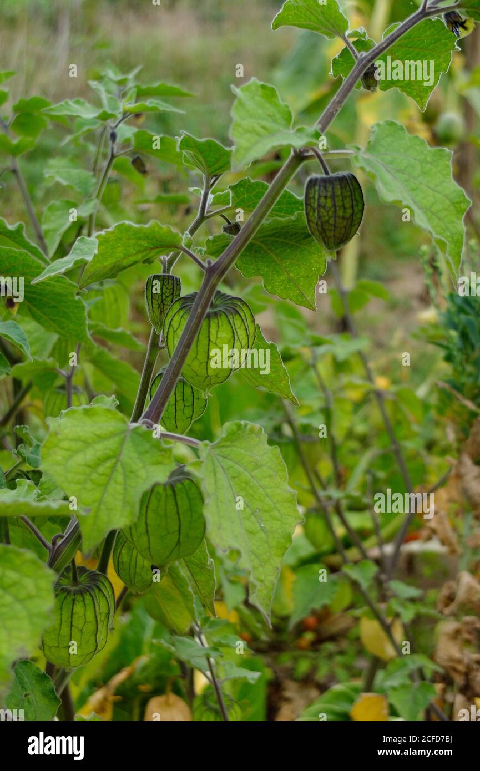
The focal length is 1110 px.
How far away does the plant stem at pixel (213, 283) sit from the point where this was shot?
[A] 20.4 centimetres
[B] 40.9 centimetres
[B] 40.9 centimetres

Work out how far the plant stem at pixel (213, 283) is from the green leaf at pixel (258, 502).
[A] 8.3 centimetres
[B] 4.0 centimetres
[A] 8.3 centimetres

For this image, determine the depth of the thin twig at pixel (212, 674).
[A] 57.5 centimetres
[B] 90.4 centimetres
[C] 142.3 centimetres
[A] 57.5 centimetres

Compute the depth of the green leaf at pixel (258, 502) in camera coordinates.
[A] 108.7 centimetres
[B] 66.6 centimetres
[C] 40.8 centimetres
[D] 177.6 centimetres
[C] 40.8 centimetres

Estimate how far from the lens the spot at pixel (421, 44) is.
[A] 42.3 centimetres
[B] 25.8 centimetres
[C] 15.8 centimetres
[A] 42.3 centimetres

